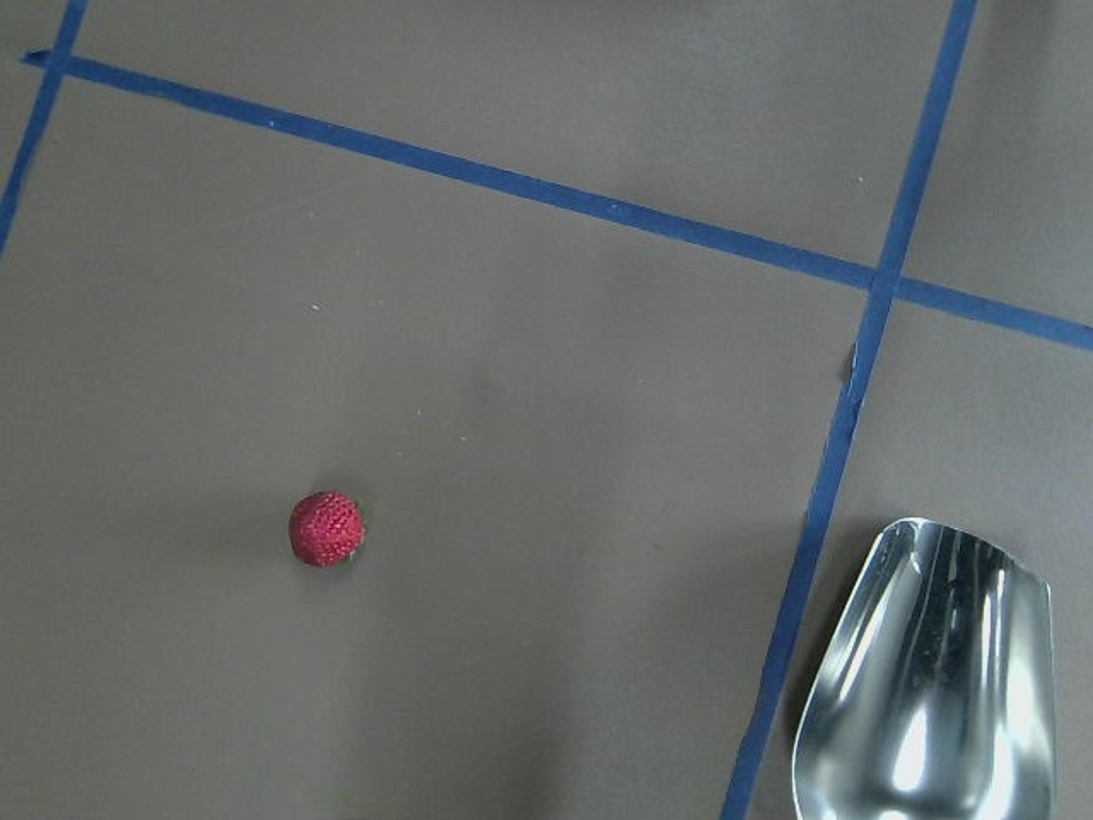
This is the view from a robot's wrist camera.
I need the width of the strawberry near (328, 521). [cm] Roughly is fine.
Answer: 3 cm.
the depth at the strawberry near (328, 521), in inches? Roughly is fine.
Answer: 13 in.
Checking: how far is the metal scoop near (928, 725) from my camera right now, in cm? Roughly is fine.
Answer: 31 cm.
